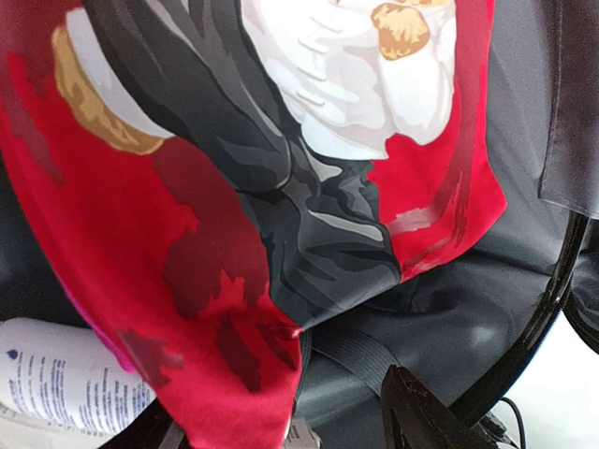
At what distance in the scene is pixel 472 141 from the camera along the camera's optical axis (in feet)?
0.544

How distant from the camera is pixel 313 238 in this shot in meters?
0.120

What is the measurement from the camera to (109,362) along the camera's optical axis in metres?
0.098

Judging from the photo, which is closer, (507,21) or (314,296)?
(314,296)

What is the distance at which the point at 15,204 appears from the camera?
3.95 inches

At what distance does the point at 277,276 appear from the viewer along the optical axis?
112 millimetres

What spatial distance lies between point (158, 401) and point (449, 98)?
164 mm

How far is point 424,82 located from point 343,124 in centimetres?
4.6

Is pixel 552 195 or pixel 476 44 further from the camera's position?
pixel 552 195

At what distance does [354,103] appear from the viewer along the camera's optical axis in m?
0.112

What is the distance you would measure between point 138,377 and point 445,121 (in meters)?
0.168

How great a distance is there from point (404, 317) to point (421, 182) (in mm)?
101

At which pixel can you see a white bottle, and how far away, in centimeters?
[65, 383], 8.9 centimeters

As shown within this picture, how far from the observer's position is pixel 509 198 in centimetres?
20.5

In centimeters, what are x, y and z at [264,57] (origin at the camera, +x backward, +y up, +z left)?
(-9.3, 5.4, 0.9)

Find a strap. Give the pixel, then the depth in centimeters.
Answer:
(360, 354), 17.0 centimeters

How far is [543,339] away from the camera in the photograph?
0.201 m

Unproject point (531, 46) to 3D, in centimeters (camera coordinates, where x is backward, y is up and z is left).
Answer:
(-15.8, 12.6, -16.8)

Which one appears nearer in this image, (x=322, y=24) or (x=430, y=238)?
(x=322, y=24)
